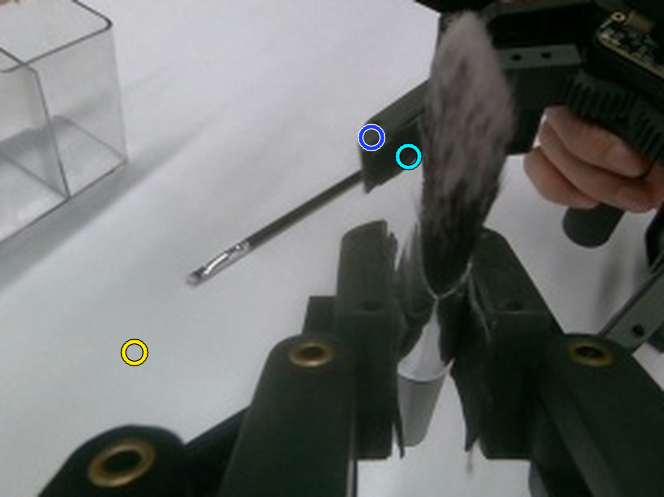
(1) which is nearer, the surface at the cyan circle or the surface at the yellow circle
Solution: The surface at the cyan circle
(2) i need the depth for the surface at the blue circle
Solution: 173 mm
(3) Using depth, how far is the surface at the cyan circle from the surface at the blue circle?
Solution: 21 mm
